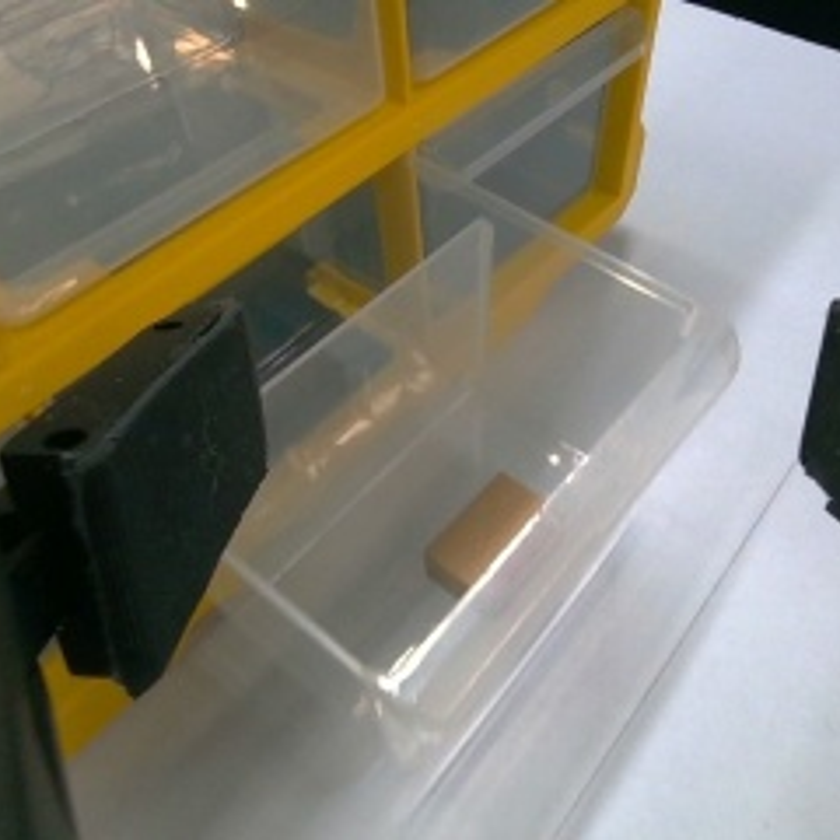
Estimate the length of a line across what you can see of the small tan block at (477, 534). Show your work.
Actual span: about 4.2 cm
Edges: (438, 579), (522, 485)
Span in the image = sqrt((522 - 438)^2 + (579 - 485)^2) = 126 px
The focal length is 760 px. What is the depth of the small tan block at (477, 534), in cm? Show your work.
Distance from the camera = focal length * actual span / span in the image = 760 * 4.2 / 126 = 25.3 cm
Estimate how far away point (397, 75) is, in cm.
19.9
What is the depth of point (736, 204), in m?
0.372
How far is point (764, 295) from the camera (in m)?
0.333
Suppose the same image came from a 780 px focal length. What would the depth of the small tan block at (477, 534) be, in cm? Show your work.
Distance from the camera = focal length * actual span / span in the image = 780 * 4.2 / 126 = 26.0 cm
